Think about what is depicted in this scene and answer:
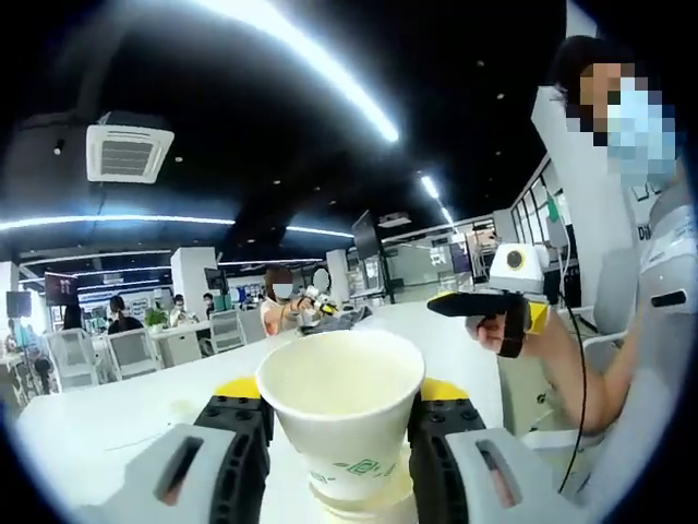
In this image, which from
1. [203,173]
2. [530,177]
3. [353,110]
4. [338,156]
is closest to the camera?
[353,110]

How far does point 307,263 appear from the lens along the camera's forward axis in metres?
6.219

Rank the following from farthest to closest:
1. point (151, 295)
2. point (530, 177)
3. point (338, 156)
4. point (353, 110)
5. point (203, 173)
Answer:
point (151, 295) → point (530, 177) → point (338, 156) → point (203, 173) → point (353, 110)

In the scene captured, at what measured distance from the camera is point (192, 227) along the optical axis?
3890 mm

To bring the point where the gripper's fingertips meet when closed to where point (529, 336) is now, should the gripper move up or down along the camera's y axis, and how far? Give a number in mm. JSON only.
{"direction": "down", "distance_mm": 32}

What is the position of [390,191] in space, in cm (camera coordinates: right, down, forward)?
(89.3, -166.6, 433.5)

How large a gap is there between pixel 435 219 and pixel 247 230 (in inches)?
191.58

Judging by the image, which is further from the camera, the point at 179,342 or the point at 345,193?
the point at 345,193

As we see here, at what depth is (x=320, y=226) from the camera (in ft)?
18.824

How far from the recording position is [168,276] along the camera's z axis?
5474 mm

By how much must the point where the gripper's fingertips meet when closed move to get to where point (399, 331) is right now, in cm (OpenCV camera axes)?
(22.9, 18.8, 81.4)

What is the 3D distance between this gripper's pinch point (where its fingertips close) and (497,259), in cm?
25.4

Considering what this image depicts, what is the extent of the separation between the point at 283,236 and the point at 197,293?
2679 millimetres

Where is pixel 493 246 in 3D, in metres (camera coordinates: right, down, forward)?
(3.821, -0.748, 5.063)

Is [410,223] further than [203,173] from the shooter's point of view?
Yes

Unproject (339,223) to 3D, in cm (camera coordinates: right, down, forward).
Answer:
(-16.8, -132.1, 579.1)

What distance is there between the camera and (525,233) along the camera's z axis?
512.3cm

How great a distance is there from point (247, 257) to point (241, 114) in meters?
4.744

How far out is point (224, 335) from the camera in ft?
8.513

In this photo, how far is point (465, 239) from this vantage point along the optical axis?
559.7cm

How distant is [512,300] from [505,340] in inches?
2.14

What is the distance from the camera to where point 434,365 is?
0.522 meters

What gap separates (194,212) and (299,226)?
8.770 ft

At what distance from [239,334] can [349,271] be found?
4119 mm

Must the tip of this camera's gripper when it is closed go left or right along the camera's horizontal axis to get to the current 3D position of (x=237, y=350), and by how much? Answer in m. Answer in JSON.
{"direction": "left", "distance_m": 0.559}

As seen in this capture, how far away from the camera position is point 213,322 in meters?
2.475

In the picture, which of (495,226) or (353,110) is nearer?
(353,110)
